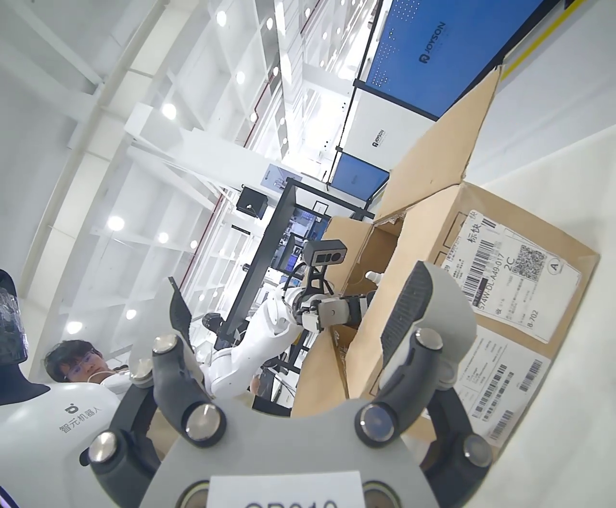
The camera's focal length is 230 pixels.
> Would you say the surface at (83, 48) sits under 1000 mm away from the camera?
No.
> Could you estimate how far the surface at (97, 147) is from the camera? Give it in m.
3.408
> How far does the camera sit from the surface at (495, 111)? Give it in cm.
162.0
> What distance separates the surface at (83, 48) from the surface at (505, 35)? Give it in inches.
206.9
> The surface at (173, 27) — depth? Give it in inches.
127.9
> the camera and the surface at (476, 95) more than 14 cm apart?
Yes.
